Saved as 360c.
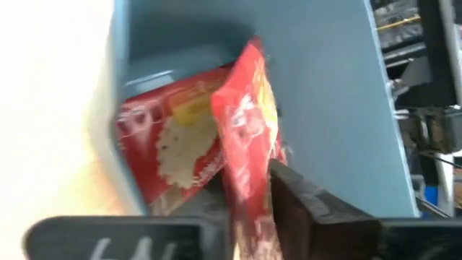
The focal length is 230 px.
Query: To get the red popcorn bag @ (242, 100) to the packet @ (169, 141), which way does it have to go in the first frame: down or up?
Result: Down
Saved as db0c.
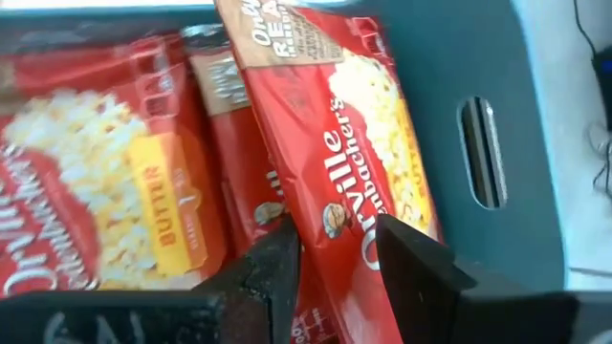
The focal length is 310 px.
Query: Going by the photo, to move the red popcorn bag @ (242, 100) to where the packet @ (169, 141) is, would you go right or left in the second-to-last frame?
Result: Left
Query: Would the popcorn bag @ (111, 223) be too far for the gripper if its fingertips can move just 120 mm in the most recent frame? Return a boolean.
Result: False
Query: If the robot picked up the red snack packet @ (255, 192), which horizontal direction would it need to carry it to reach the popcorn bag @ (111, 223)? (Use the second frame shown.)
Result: Left
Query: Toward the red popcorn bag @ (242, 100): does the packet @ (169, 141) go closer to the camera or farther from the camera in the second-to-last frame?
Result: Closer
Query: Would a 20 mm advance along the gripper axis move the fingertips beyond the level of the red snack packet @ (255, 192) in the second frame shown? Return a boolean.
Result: False
